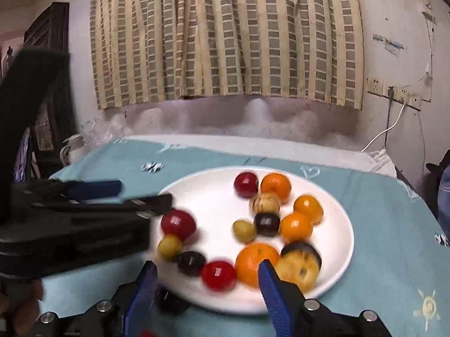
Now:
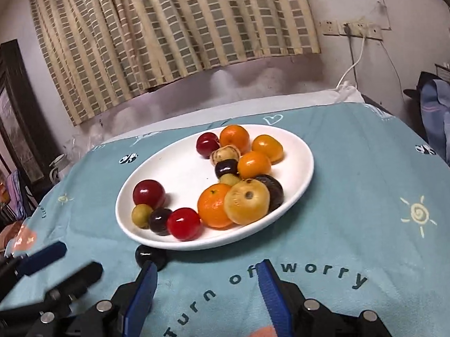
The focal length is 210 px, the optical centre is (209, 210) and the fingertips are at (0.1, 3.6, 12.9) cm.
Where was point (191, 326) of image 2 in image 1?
out of view
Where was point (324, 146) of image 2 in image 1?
[357, 217]
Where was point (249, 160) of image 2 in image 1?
[293, 221]
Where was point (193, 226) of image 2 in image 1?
[228, 281]
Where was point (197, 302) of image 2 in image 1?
out of view
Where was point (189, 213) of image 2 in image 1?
[227, 267]
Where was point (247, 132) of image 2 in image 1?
[290, 185]
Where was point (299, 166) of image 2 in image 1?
[340, 242]
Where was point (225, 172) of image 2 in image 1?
[266, 226]
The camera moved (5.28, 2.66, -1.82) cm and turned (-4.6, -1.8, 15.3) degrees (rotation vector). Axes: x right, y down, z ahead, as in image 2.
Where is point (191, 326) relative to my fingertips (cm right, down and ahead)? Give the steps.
Same point in image 1: out of view, so can't triangulate
Depth ≈ 15.0 cm
Right of the camera ≈ -1.4 cm
Down from the camera ≈ 9.2 cm
Offset = (right, down, depth) - fingertips = (-1.4, 9.2, 15.0) - (0.1, 3.6, 12.9) = (-1.5, 5.6, 2.1) cm
Is that point where the fingertips would close? no
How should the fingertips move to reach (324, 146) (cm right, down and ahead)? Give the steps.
Same point in image 1: (357, 217)
Lens distortion: too large to triangulate
Depth ≈ 25.7 cm
Right of the camera ≈ 16.3 cm
Down from the camera ≈ -9.2 cm
Offset = (right, down, depth) - fingertips = (16.3, -9.2, 25.7) - (0.1, 3.6, 12.9) = (16.2, -12.8, 12.8) cm
Is that point where the fingertips would close? no
